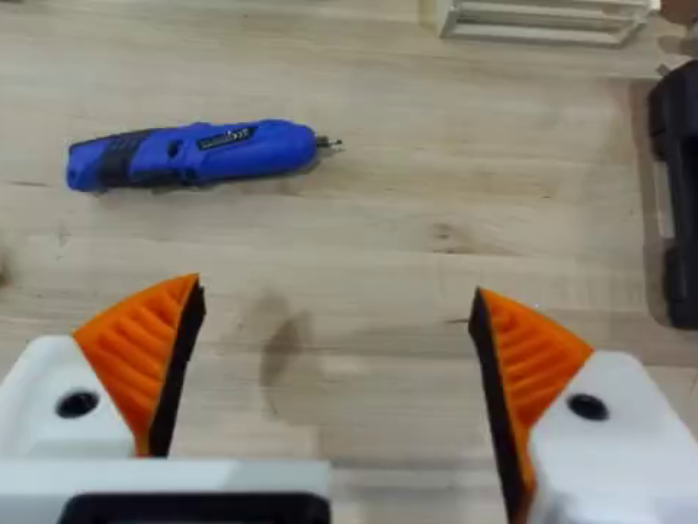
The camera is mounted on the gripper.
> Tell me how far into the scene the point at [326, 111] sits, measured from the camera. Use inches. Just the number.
19
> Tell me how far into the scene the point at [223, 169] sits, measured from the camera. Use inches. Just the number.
17
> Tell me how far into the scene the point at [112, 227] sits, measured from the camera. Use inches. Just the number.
18
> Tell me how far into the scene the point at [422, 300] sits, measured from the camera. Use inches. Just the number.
18
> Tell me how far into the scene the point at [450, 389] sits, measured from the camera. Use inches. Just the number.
18
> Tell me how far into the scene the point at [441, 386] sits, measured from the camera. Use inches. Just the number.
18
